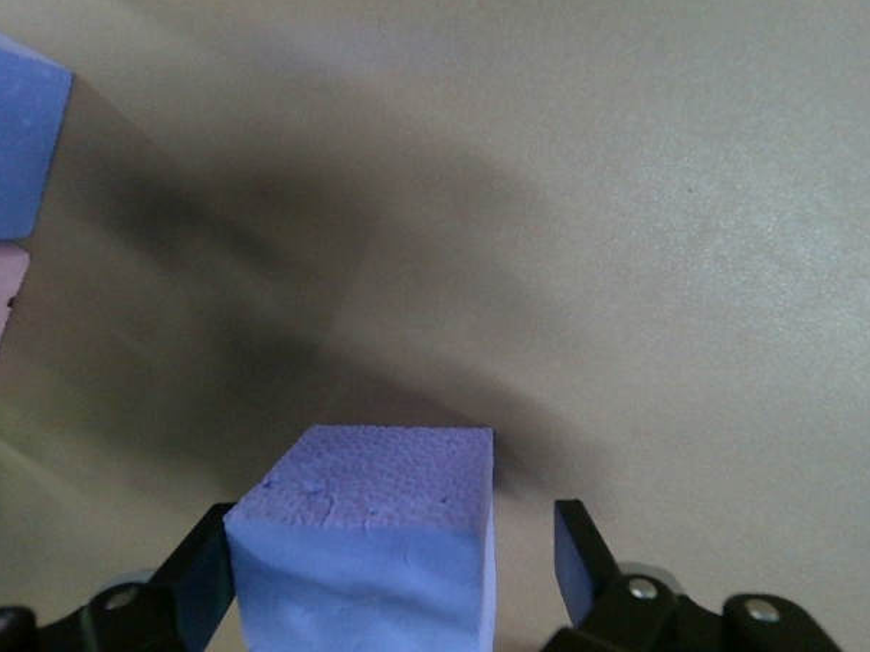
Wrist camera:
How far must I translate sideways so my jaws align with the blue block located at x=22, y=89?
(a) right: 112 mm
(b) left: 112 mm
b
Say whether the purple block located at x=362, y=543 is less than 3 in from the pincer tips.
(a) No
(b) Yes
b
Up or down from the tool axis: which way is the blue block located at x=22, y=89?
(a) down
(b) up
b
